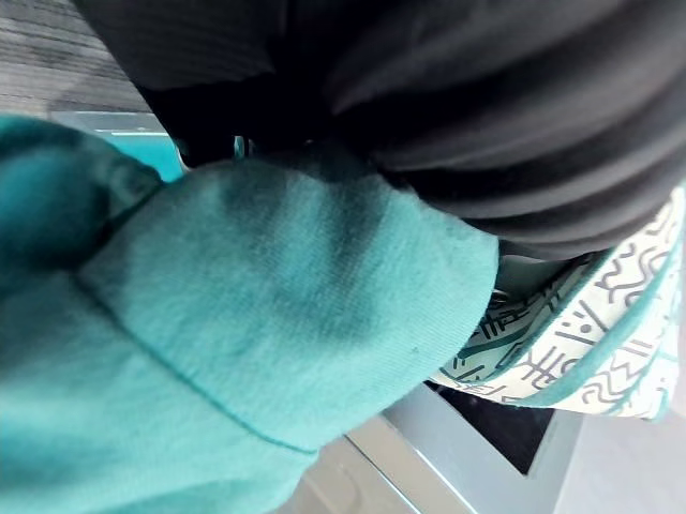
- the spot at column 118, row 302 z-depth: 2 inches
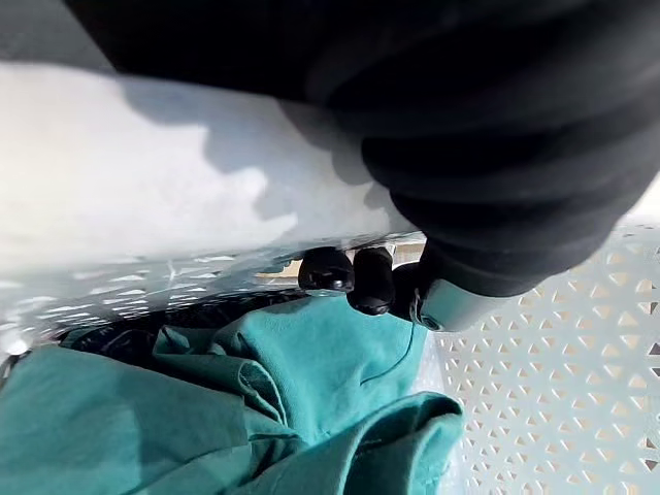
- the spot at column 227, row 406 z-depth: 5 inches
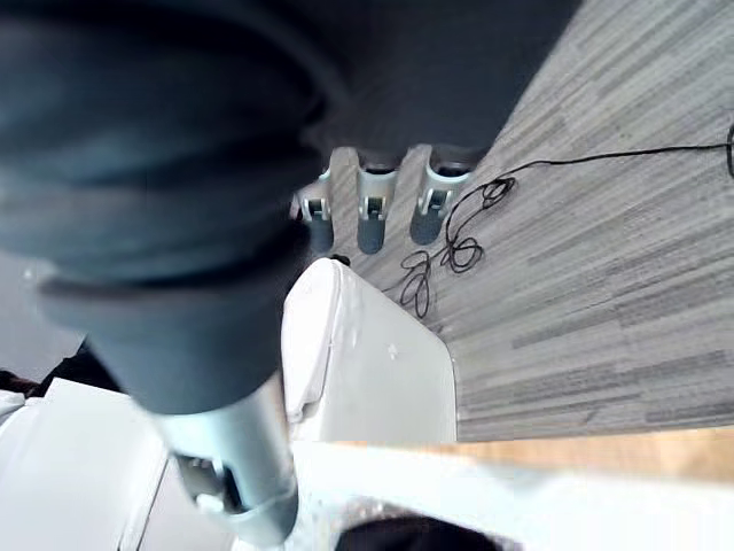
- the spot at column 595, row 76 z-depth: 34 inches
